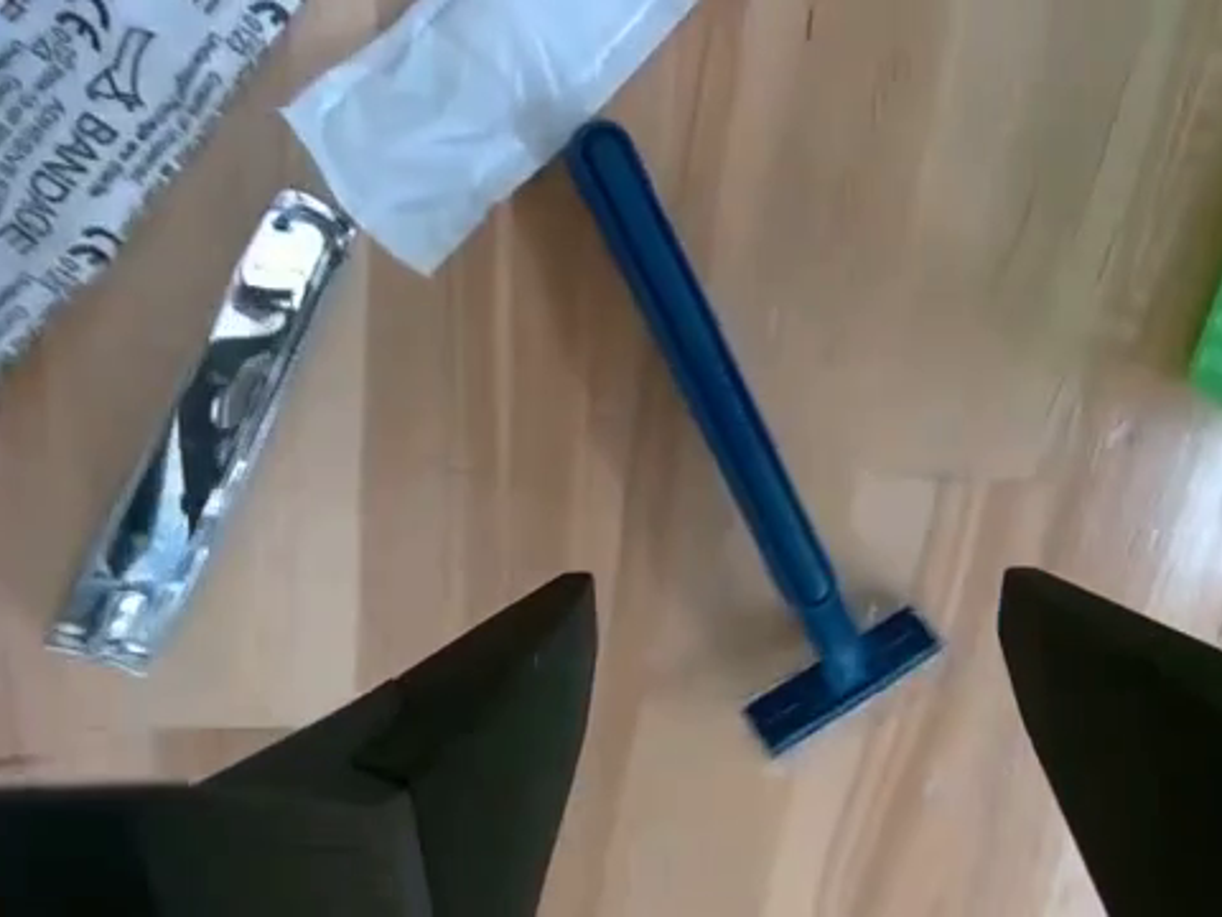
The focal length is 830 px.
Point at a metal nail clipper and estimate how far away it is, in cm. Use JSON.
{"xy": [199, 472], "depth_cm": 12.5}
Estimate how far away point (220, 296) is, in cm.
12.3
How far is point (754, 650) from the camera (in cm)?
16.7
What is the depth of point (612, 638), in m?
0.158
